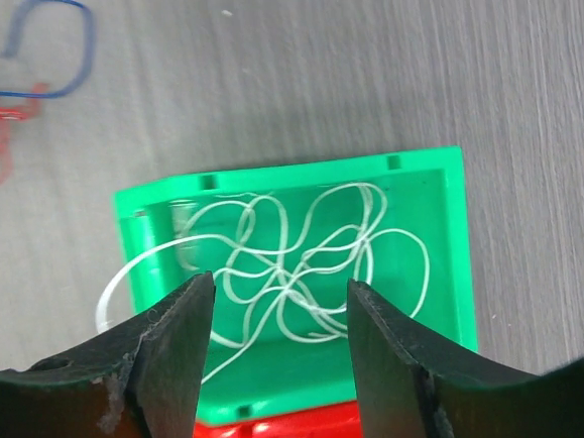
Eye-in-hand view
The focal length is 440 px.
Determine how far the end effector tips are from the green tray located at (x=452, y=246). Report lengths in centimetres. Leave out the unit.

11.2

